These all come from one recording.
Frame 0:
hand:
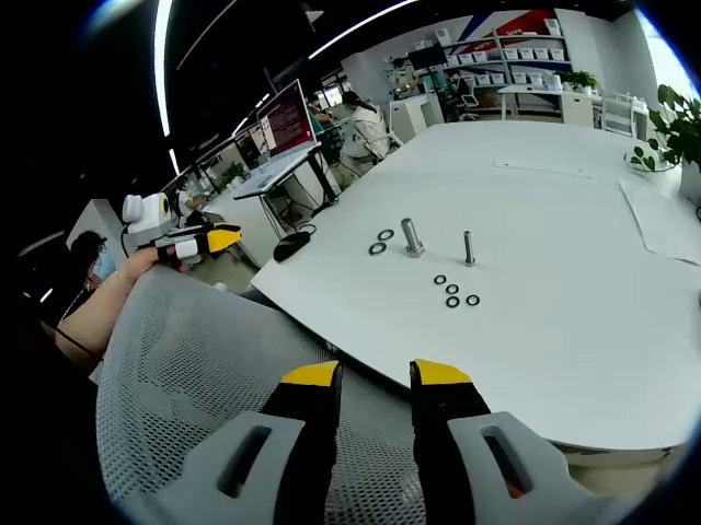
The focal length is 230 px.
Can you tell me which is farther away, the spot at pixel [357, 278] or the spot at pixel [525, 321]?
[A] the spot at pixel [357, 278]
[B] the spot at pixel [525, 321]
[A]

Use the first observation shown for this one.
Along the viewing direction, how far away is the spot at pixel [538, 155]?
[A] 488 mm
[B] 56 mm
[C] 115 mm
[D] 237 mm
[A]

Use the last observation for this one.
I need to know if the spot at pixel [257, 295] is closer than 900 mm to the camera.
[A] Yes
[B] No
[A]

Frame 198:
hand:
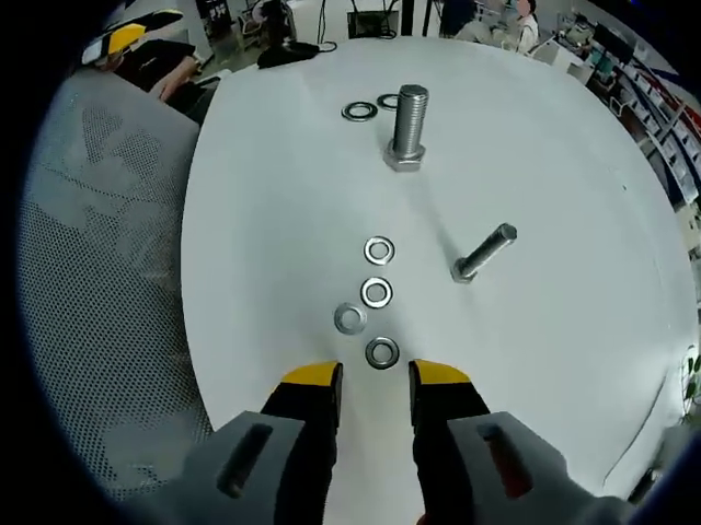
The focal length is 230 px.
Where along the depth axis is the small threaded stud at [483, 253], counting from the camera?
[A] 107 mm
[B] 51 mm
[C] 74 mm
[A]

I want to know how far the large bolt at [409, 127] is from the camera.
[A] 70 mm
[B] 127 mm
[B]

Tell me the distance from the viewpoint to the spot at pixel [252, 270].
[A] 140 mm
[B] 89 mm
[A]

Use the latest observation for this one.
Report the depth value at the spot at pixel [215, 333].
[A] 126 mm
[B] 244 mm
[A]

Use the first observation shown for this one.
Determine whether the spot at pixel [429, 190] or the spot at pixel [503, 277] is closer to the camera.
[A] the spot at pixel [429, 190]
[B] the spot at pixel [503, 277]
[B]

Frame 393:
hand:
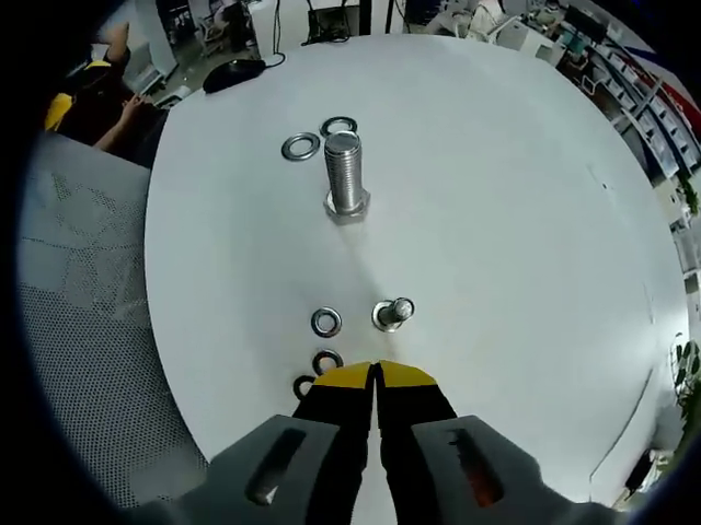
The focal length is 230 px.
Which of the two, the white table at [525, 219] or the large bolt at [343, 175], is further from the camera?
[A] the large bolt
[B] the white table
[B]

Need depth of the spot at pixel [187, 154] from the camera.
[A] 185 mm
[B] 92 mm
[A]

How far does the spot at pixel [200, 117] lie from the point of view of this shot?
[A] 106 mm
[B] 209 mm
[B]

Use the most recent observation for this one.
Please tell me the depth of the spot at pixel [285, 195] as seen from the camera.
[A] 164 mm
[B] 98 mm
[A]

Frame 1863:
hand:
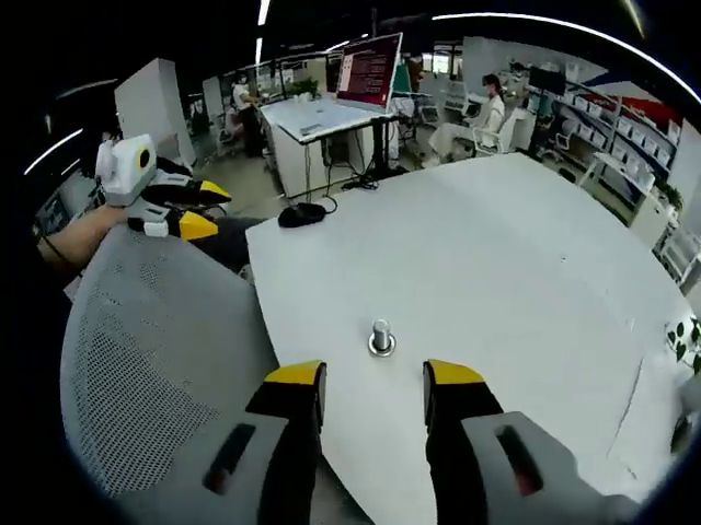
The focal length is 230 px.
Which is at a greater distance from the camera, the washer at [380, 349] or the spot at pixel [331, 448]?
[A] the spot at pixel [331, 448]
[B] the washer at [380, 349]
[B]

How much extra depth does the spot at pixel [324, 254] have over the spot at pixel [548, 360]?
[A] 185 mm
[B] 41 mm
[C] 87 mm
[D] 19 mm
[A]

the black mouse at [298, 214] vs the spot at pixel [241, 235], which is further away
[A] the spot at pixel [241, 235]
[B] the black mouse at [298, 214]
[A]

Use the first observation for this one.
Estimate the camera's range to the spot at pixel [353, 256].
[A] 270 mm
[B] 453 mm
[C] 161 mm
[B]

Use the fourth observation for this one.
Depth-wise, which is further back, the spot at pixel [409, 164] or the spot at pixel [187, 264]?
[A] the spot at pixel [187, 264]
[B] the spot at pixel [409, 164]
[B]

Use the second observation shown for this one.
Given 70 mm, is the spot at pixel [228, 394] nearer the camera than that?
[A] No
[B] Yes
[A]

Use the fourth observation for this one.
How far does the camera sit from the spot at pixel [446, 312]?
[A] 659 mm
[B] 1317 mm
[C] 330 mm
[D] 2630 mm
[C]

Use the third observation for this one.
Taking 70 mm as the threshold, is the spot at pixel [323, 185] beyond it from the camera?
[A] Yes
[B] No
[A]

